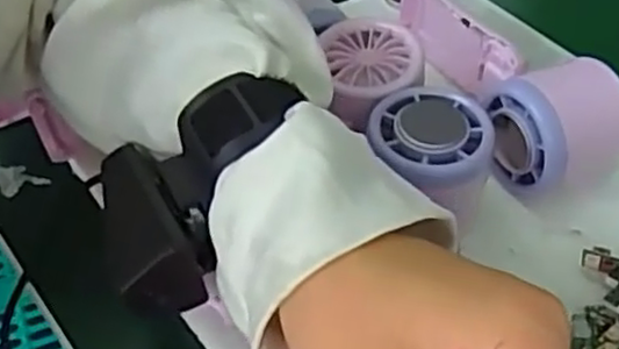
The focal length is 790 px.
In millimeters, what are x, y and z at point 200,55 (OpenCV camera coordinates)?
(-40, -44, 296)

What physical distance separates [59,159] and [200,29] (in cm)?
14.5

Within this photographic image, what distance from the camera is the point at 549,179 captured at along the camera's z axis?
366 mm

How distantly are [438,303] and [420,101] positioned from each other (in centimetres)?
14.6

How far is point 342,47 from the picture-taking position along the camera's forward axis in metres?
0.375

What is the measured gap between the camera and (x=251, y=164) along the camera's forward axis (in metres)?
0.256

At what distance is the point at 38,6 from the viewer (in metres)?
0.332

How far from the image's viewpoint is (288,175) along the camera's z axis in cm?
24.7

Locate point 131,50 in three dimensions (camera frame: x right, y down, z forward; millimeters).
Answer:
(-67, -47, 310)

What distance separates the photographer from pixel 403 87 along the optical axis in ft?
1.177

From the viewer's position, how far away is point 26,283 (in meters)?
0.366

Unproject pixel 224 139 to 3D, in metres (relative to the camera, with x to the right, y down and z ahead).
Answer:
(-0.028, -0.012, 0.273)

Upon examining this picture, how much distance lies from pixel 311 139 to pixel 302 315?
5.6 cm

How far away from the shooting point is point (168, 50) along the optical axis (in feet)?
0.996

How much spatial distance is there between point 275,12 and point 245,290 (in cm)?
11.3

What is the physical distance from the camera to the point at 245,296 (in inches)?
10.17

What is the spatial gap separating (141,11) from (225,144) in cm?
7.5
